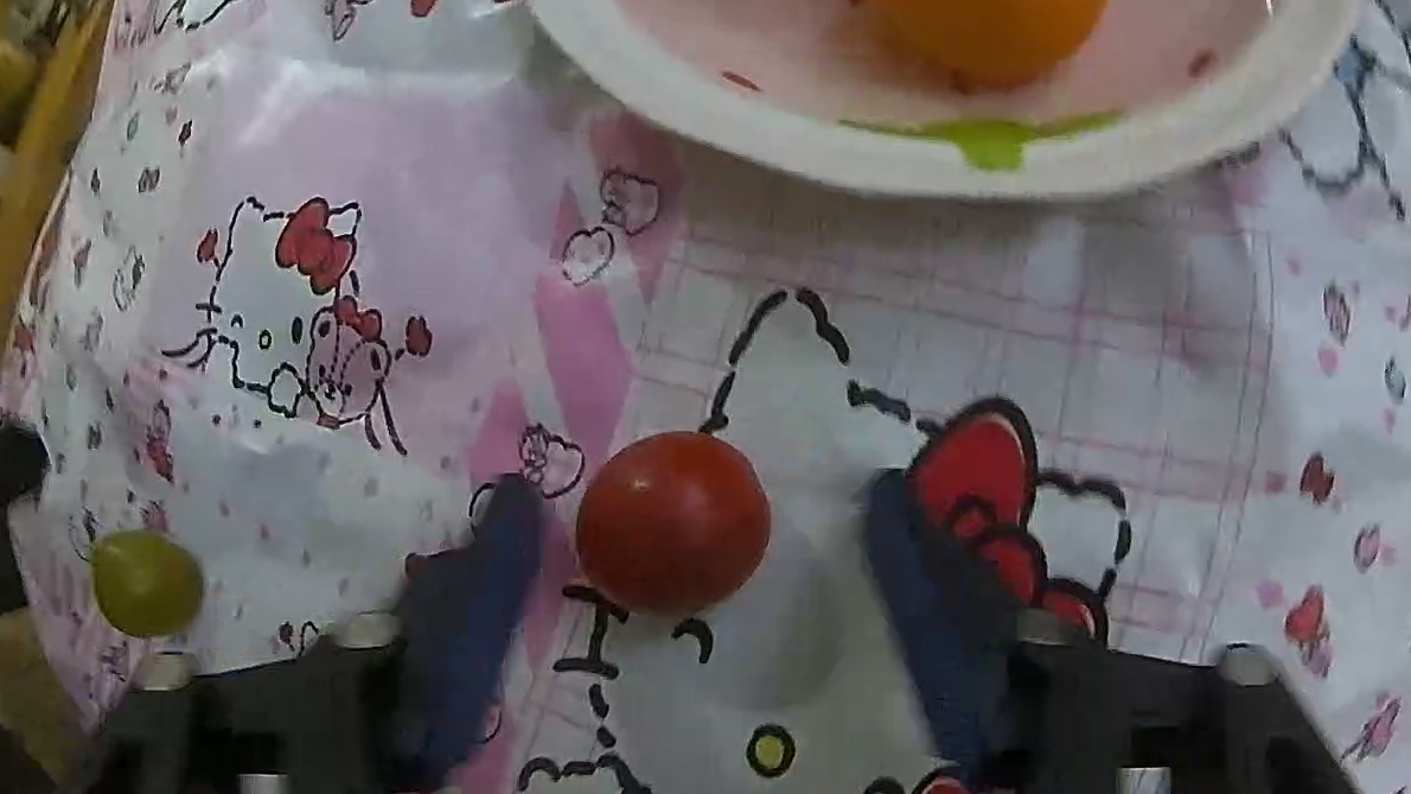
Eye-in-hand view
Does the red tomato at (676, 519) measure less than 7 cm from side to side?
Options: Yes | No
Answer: Yes
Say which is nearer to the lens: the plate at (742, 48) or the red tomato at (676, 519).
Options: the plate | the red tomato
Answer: the red tomato
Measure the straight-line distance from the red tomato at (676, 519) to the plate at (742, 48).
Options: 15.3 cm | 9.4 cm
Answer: 9.4 cm
